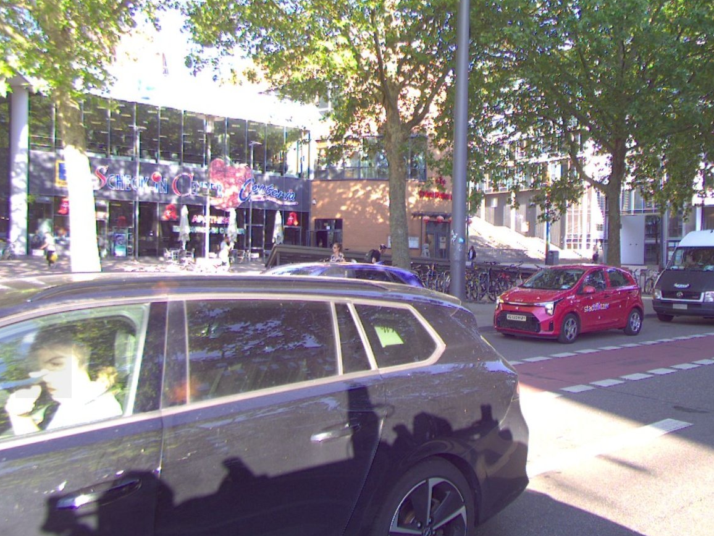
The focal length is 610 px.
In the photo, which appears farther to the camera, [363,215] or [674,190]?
[363,215]

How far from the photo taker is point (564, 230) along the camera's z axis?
7244cm

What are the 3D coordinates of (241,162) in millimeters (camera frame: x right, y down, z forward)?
(-8085, -7175, 43766)

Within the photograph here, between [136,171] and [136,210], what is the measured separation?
2.29 m

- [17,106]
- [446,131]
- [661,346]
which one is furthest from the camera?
[17,106]

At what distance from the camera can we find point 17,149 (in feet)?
116

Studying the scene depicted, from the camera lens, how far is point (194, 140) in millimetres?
53667

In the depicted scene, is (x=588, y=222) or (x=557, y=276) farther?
(x=588, y=222)

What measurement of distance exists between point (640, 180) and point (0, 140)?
36.4 m

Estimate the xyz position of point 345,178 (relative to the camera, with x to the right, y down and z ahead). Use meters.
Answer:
(-0.80, -6.39, 45.51)

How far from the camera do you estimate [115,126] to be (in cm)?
4897

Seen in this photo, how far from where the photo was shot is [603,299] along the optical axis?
1192cm

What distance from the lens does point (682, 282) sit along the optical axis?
49.9 feet

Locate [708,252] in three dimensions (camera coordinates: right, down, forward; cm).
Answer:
(986, -41, 1656)

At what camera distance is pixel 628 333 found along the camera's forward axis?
12.6 meters

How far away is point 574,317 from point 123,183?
34.3 meters

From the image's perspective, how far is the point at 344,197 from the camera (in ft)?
149

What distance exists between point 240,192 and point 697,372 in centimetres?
3839

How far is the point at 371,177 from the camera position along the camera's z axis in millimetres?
44965

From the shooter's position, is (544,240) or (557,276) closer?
(557,276)

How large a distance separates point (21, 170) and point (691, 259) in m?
34.2

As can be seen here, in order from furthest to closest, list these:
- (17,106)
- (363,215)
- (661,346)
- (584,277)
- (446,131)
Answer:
(363,215) > (17,106) > (446,131) > (584,277) > (661,346)

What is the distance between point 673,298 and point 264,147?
112 feet
